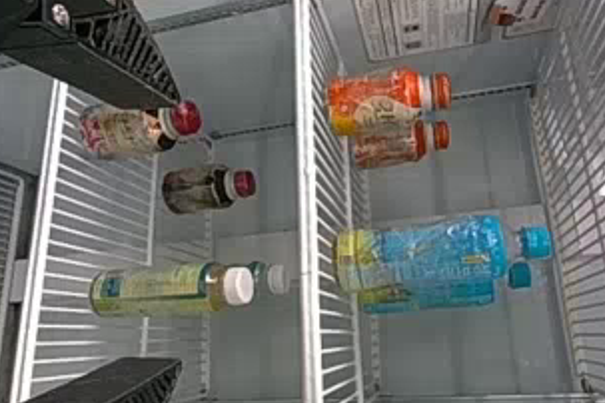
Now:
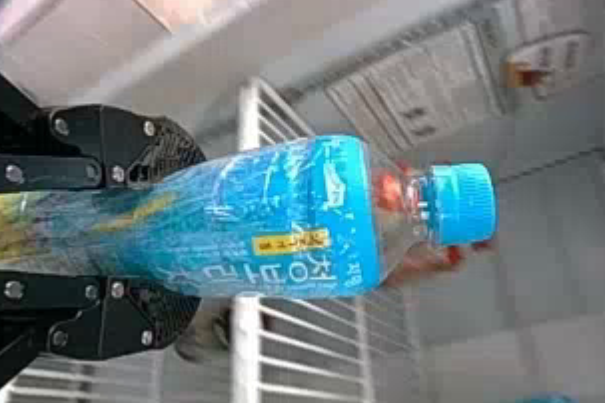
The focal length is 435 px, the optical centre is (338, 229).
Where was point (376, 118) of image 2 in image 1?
[380, 25]
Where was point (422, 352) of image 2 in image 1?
[371, 222]
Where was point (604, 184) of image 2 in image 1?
[525, 114]
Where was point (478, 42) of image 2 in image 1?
out of view
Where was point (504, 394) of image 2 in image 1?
hidden
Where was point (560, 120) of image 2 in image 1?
[511, 57]
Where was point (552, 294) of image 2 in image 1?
[473, 191]
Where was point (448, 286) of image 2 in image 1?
[397, 176]
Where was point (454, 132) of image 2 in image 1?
[433, 50]
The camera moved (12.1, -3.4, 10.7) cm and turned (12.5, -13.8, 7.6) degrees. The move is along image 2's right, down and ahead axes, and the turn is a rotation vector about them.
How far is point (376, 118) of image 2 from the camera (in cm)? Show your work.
Match in image 1: (380, 25)
Lens distortion: small
With the camera's turn undone = (380, 25) rotated by (-12.5, 13.8, -7.6) degrees = (462, 115)
Disparity in x = 462 - 376 = 86 px
Pixels from centre = 462 - 338 = 124 px
Depth = (focal length * move right - pixels from centre * move ahead) / disparity = (435 * 12.1 - 124 * 10.7) / 86 = (5263.5 - 1326.8) / 86 = 3936.7 / 86 = 45.8 cm
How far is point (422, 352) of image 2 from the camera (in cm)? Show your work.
Match in image 1: (371, 222)
Lens distortion: small
With the camera's turn undone = (371, 222) rotated by (-12.5, 13.8, -7.6) degrees = (488, 308)
Disparity in x = 488 - 422 = 66 px
Pixels from centre = 488 - 338 = 150 px
Depth = (focal length * move right - pixels from centre * move ahead) / disparity = (435 * 12.1 - 150 * 10.7) / 66 = (5263.5 - 1605) / 66 = 3658.5 / 66 = 55.4 cm
